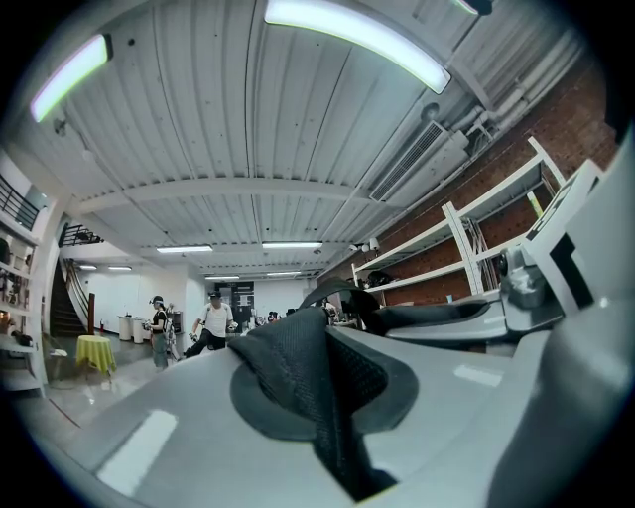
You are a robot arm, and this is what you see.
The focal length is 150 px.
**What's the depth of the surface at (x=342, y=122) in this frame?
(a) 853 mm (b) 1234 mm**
(b) 1234 mm

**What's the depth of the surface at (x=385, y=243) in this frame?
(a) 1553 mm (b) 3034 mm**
(b) 3034 mm

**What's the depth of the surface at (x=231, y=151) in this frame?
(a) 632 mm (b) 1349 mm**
(b) 1349 mm

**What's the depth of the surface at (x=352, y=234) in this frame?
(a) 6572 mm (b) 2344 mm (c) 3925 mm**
(c) 3925 mm

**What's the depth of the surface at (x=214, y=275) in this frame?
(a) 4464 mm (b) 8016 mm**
(a) 4464 mm

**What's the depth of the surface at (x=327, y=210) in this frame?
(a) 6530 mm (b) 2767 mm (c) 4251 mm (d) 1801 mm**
(b) 2767 mm

